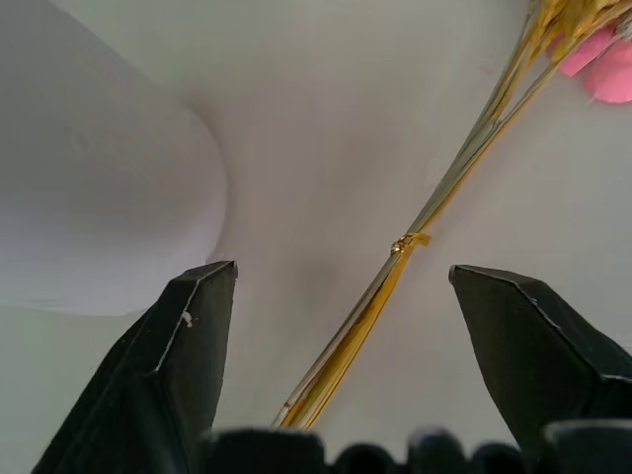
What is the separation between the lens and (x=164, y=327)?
2.53 inches

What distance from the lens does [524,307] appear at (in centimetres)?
7.2

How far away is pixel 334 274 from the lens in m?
0.139

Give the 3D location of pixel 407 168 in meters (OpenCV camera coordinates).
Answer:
(0.037, -0.026, 0.150)

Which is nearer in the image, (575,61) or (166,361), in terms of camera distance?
(166,361)

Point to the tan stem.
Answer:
[395,266]

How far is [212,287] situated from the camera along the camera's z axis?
8.2 centimetres

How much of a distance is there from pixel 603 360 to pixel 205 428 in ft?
0.221

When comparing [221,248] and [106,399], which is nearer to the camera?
[106,399]

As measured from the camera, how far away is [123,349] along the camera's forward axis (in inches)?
2.44

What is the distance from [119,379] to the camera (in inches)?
2.27

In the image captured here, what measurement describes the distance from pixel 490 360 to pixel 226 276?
6.3cm

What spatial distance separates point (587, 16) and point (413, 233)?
93 mm

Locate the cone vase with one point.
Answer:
[88,197]

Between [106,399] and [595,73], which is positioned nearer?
[106,399]

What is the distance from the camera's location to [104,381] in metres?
0.058

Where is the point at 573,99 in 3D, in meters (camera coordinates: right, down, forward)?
(0.097, -0.051, 0.144)

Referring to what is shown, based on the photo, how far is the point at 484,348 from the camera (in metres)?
0.087

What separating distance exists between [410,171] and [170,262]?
9.4 centimetres
